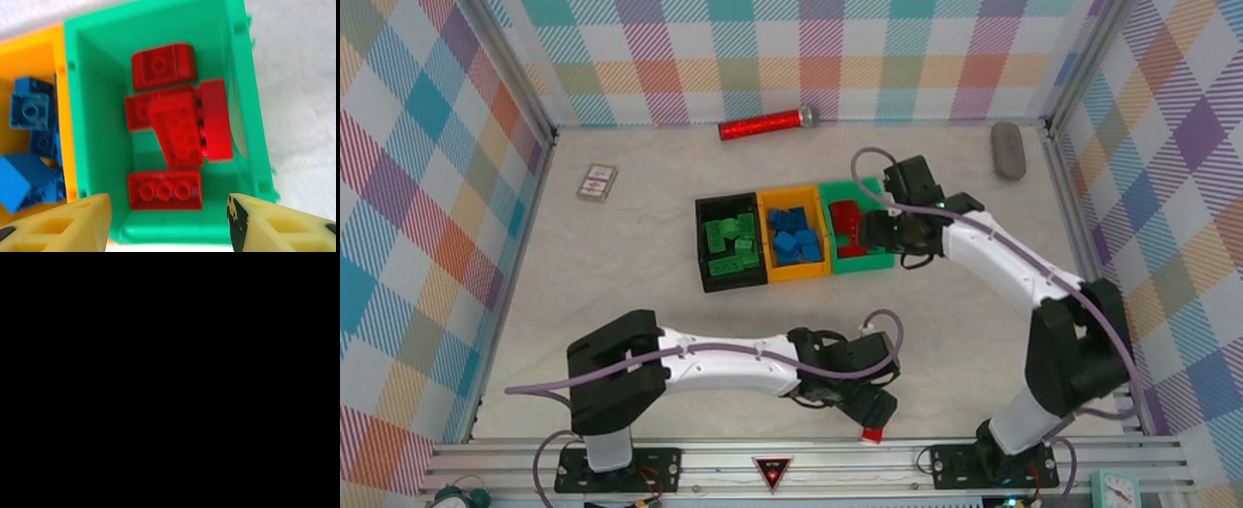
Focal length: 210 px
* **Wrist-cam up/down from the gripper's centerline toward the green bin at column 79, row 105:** up
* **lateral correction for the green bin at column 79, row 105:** left
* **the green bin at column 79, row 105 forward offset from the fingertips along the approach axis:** 0.064 m
